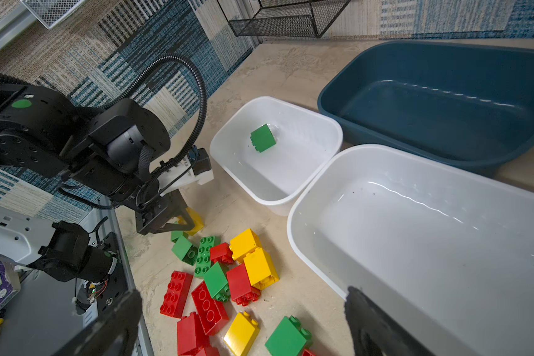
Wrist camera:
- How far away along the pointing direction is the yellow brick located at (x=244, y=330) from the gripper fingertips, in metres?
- 0.103 metres in the pointing direction.
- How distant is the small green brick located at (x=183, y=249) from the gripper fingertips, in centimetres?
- Looks like 30.8 centimetres.
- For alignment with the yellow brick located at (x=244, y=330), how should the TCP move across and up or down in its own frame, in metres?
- You'd move 0.003 metres right and 0.196 metres down.
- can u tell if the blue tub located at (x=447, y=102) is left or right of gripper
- The answer is right.
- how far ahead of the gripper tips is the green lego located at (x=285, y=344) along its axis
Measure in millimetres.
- It's 70 millimetres.
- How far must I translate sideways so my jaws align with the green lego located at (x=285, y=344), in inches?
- 1.9 inches right.
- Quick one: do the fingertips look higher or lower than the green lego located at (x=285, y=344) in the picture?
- The fingertips are higher in the picture.
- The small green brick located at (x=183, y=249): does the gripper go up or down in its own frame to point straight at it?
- Move the gripper down.
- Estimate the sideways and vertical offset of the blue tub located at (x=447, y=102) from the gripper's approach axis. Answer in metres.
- Shift 0.304 metres right and 0.049 metres up.
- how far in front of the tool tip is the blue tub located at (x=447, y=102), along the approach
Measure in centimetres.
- 26.2 centimetres more.
